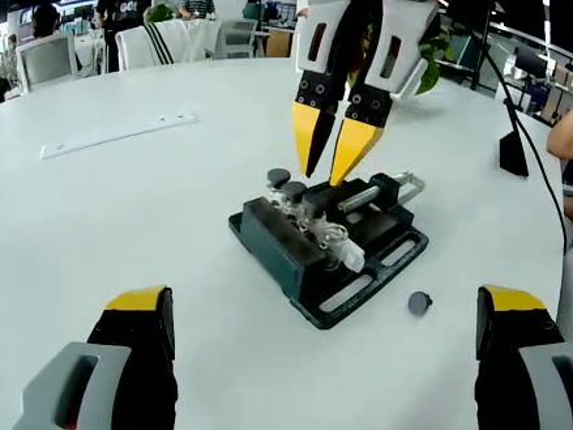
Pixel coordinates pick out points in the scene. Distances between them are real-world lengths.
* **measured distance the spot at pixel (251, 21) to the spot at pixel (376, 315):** 3323 mm
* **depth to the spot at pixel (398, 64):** 128 mm
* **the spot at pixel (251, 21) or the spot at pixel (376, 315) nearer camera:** the spot at pixel (376, 315)
